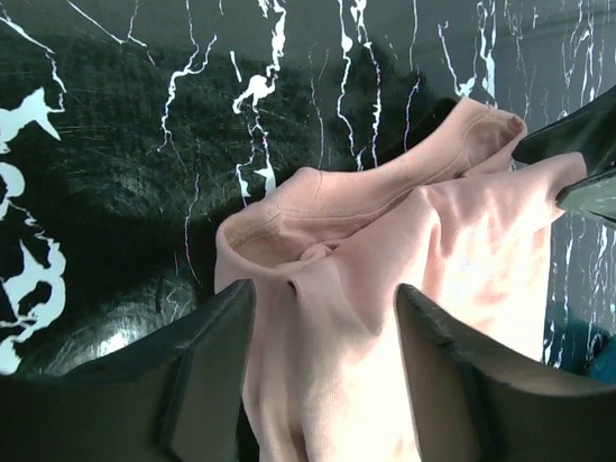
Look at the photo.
The forward distance from the fingertips along the tool axis to the pink cloth at x=442, y=221 is 63 millimetres.
To line up with the pink cloth at x=442, y=221, the gripper must shift right.
